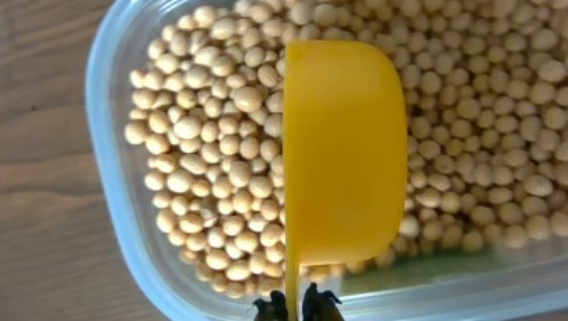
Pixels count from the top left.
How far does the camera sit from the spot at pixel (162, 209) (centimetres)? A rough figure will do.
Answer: Its depth is about 15 cm.
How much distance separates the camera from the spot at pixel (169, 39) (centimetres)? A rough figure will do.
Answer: That's 15 cm.
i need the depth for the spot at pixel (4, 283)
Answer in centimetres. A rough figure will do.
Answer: Around 24 cm.
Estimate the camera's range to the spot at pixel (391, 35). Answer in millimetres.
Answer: Its depth is about 143 mm.
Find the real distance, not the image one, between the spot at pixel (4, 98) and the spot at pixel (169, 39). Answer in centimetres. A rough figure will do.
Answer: Approximately 14 cm.
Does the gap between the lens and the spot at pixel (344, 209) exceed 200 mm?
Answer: no
